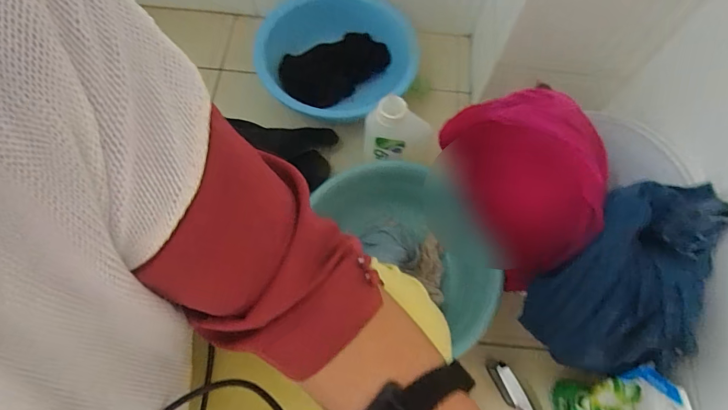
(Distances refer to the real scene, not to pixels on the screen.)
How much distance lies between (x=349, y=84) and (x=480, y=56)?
592mm

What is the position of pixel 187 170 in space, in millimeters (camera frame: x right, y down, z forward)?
(-82, -16, 191)

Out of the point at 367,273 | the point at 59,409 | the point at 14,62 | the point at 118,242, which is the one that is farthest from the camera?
the point at 367,273

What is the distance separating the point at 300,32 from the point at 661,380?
44.54 inches

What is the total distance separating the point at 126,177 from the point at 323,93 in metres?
0.953

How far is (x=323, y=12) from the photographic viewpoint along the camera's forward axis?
3.669 feet

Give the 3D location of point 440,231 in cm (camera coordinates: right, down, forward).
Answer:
(16.0, 5.6, 86.1)

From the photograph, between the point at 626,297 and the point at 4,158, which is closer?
the point at 4,158

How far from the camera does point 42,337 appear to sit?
18.0cm

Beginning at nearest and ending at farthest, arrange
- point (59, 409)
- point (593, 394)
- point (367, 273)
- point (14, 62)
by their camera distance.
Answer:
1. point (14, 62)
2. point (59, 409)
3. point (367, 273)
4. point (593, 394)

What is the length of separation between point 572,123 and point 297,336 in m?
0.522

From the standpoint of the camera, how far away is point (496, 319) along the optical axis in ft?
2.859

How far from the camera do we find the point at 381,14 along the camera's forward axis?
1.096 m

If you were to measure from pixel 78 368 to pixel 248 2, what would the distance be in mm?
1156

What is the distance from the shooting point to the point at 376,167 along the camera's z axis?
87.2 cm

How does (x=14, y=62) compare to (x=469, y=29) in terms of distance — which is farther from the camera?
(x=469, y=29)

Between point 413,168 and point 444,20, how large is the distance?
2.231 ft

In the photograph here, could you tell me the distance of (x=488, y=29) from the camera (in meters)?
1.284

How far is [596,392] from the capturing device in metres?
0.670

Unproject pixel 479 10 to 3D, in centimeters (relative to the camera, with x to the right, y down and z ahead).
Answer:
(34.0, -57.4, 120.6)

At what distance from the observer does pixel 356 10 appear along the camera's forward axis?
1.101m

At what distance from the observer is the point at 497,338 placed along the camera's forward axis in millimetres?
850

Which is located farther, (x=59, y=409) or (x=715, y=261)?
(x=715, y=261)
